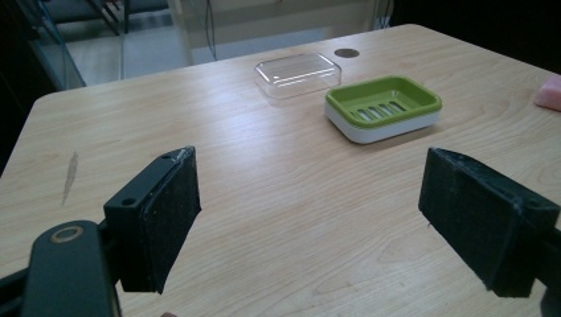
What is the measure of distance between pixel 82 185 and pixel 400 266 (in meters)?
0.332

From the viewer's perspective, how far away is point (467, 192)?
0.080m

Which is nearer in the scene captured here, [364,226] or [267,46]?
[364,226]

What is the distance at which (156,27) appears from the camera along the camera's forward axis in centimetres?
298.2

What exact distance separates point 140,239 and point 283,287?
0.179 meters

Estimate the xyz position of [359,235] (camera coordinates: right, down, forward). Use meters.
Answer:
(0.069, 0.068, 0.254)

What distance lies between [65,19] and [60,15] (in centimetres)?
5.1

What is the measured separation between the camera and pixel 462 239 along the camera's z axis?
84mm

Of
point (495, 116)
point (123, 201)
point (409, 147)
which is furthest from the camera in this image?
point (495, 116)

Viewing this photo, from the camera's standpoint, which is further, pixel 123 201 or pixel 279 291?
pixel 279 291

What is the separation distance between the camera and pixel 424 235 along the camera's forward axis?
0.820ft

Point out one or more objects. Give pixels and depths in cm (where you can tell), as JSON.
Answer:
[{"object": "clear lid", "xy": [298, 74]}, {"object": "green soap dish", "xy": [383, 105], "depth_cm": 39.7}]

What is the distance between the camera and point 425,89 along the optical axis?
37.5 centimetres

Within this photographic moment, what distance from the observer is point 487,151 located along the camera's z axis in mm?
331

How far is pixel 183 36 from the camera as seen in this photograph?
4.849 feet

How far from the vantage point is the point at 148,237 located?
67 mm

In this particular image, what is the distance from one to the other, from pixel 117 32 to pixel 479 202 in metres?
3.538

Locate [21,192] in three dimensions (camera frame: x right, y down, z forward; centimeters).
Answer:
(-28.3, 3.7, 31.1)
